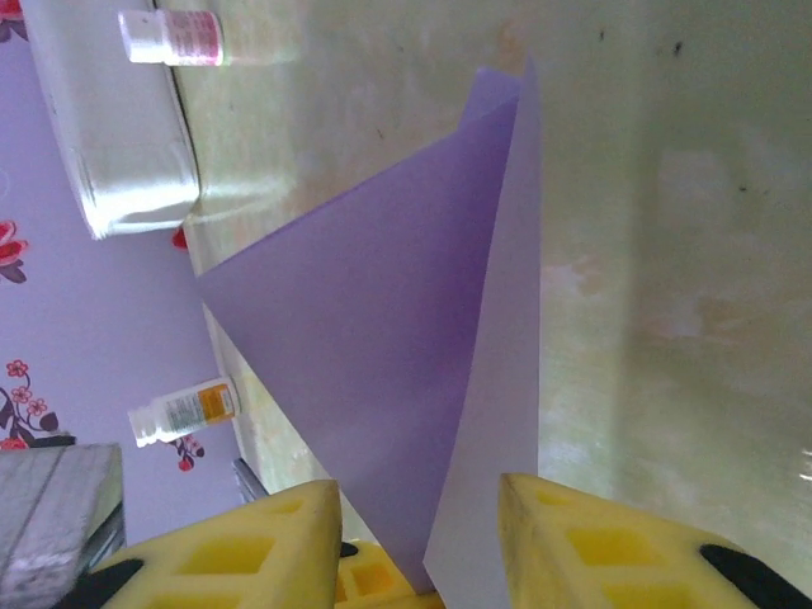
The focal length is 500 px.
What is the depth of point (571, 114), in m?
0.110
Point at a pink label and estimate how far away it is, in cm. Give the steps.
Location: (196, 38)
Edge pixels: (169, 38), (221, 38)
Size in the image = 221 - 169 = 52 px
Physical size ≈ 2.9 cm
Depth = focal length · physical size / size in the image = 500 · 2.9 / 52 = 27.9 cm
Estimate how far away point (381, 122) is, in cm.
17.5
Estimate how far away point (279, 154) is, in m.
0.266
